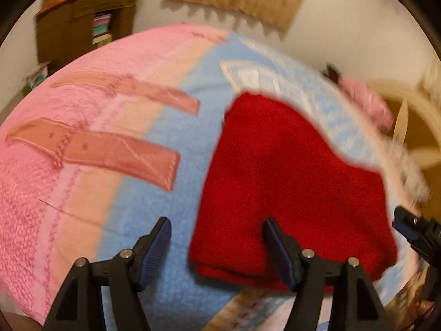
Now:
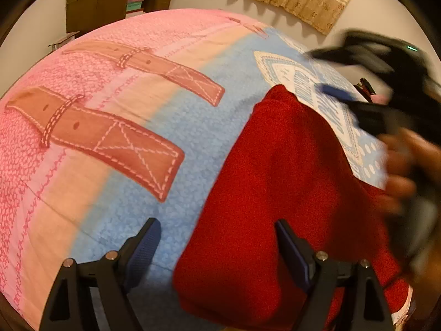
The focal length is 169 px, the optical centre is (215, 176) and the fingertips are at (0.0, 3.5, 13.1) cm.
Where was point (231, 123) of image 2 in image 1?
[211, 128]
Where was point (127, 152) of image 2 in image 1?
[133, 160]
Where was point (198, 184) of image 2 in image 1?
[195, 175]
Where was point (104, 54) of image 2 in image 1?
[93, 83]
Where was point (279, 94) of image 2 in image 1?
[247, 99]
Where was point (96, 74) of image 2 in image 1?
[91, 102]
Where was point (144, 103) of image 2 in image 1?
[138, 121]
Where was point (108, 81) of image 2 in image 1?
[104, 107]
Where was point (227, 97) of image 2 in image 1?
[203, 107]
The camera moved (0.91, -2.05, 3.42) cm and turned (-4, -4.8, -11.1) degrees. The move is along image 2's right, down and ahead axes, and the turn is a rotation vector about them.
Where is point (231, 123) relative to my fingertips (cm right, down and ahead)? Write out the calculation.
In image 1: (211, 128)
Lens distortion: small
With the camera's turn undone = (211, 128) rotated by (4, 4.8, 11.1) degrees = (236, 116)
Disparity in y = 116 - 123 = -7 px, too small to triangulate
Estimated depth ≈ 17.6 cm
Right of the camera ≈ 1.7 cm
Down from the camera ≈ -5.7 cm
From the fingertips = (right, down, depth) - fingertips = (1.7, -5.7, 17.6) - (0.0, 3.5, 13.1) = (1.7, -9.2, 4.5) cm
Between the fingers? no
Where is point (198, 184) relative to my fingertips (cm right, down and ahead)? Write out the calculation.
In image 1: (195, 175)
Lens distortion: small
With the camera's turn undone = (195, 175) rotated by (4, 4.8, 11.1) degrees = (211, 161)
Disparity in y = 161 - 184 = -23 px
Pixels from centre = 161 - 176 = -15 px
Depth = (focal length · move down - pixels from centre · move ahead) / disparity = (169 · (-2.05) - (-15) · 3.42) / (-23) = (-346.45 - (-51.3)) / (-23) = -295.15 / (-23) = 12.8 cm
Right of the camera = (x - centre x) · depth / focal length = (198 - 215) · 12.8 / 169 = -1.3 cm
Down from the camera = (y - centre y) · depth / focal length = (184 - 176) · 12.8 / 169 = 0.6 cm
From the fingertips = (right, down, depth) - fingertips = (-1.3, 0.6, 12.8) - (0.0, 3.5, 13.1) = (-1.3, -2.9, -0.3) cm
Between the fingers? no
